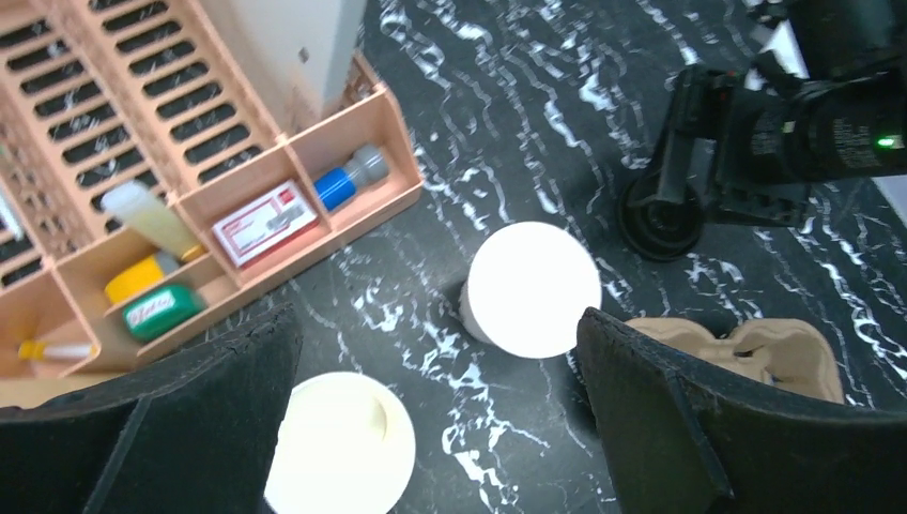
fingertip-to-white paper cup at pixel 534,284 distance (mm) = 155
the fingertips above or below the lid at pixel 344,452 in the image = above
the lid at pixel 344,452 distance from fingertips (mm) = 156
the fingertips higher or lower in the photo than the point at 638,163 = lower
